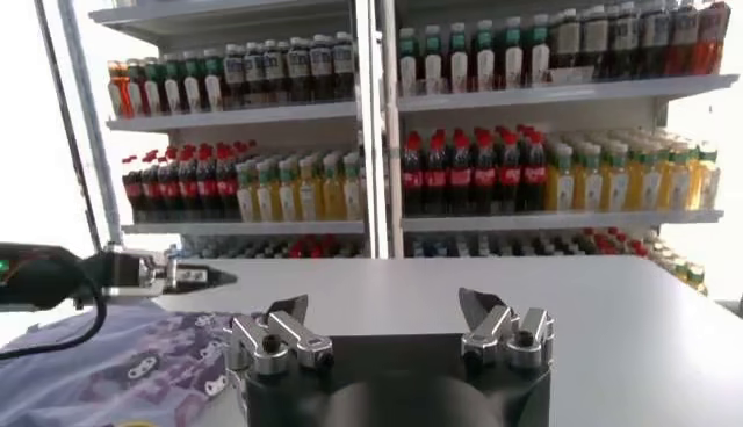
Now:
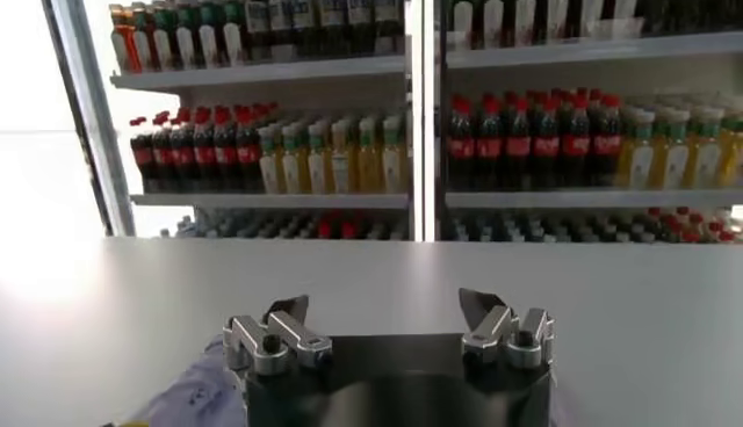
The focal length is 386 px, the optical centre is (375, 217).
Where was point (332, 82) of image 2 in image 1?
[305, 122]
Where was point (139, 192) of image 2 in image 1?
[130, 222]
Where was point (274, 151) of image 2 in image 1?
[250, 184]
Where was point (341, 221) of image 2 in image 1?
[310, 245]
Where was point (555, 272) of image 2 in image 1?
[445, 278]
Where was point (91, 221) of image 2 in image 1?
[83, 247]
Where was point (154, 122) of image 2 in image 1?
[144, 160]
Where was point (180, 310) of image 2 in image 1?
[151, 311]
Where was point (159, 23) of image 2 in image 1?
[150, 76]
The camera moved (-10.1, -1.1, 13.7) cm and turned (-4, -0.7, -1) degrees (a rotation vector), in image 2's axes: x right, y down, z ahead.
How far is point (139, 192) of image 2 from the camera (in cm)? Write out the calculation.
In image 1: (130, 222)
Lens distortion: small
Corrected for the turn = (130, 222) rotated by (4, 0.7, 1) degrees = (136, 191)
Shift in x = 136 - 139 = -3 px, too small to triangulate
Estimated depth ≈ 128.5 cm
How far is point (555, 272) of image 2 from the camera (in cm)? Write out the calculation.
In image 1: (445, 278)
Lens distortion: small
Corrected for the turn = (445, 278) rotated by (4, 0.7, 1) degrees = (448, 252)
Shift in x = 448 - 555 = -107 px
Pixels from centre = 448 - 375 = 73 px
Depth = (focal length × move right - pixels from centre × move ahead) / shift = (386 × (-10.1) - 73 × 13.7) / (-107) = (-3898.6 - 1000.1) / (-107) = -4898.7 / (-107) = 45.8 cm
